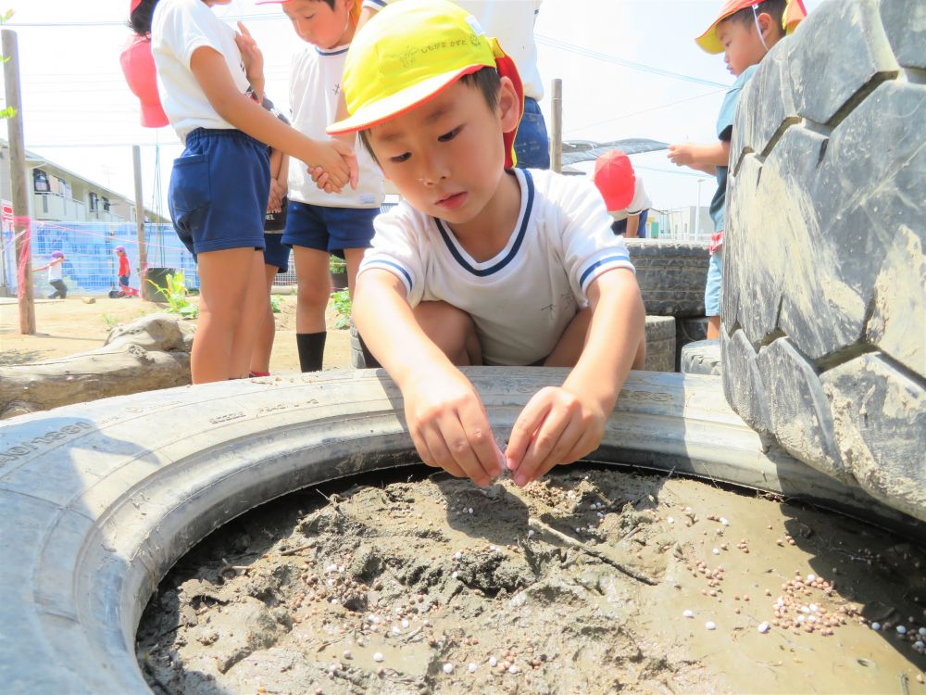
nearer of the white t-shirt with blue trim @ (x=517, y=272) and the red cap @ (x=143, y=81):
white t-shirt with blue trim
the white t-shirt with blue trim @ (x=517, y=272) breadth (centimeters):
41.8
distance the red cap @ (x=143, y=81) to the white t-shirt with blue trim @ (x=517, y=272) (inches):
38.4
